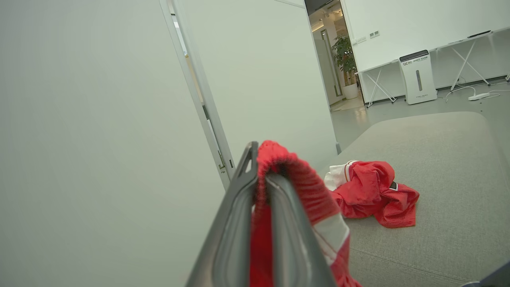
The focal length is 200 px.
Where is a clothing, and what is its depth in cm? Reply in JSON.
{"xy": [367, 193], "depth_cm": 40.4}
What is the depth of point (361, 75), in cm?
357.4
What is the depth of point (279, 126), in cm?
103.0
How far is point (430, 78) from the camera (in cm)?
272.3
